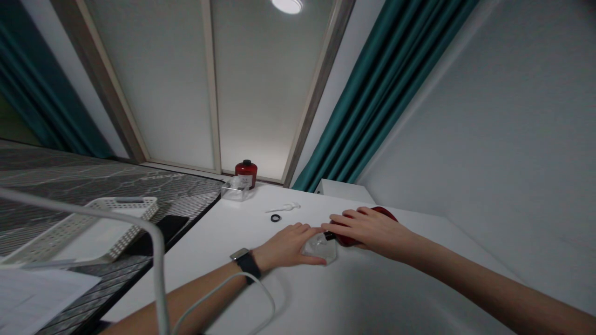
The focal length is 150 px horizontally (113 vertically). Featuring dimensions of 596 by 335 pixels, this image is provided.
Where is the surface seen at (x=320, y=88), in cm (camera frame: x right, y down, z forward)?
(15.4, -74.1, 100.6)

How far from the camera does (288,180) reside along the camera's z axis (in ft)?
5.246

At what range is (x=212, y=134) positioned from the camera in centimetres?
147.1

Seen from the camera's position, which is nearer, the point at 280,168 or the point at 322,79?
the point at 322,79

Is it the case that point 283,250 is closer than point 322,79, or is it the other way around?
point 283,250

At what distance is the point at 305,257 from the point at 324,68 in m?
1.270

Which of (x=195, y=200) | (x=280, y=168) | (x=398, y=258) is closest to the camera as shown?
(x=398, y=258)

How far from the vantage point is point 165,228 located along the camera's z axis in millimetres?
536

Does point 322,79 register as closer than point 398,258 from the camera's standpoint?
No

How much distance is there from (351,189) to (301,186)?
481 mm

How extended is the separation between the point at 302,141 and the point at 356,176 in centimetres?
65.2

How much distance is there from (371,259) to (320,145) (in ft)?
3.231

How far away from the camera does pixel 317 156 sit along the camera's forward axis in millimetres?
1238

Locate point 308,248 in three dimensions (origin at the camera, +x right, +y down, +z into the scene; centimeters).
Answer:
(2.3, 22.6, 31.5)

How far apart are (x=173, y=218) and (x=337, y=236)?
64.4 cm

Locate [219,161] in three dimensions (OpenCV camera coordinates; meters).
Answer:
(-0.921, -0.129, 1.715)

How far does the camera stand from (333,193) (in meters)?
1.161

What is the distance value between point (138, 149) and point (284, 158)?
1686mm

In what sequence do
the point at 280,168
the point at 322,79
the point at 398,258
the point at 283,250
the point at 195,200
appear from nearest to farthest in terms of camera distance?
the point at 398,258 → the point at 283,250 → the point at 195,200 → the point at 322,79 → the point at 280,168

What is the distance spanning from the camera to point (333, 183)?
126.3cm

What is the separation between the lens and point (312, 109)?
1.105 meters

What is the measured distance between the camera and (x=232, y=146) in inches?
60.57

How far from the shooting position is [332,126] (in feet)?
3.500
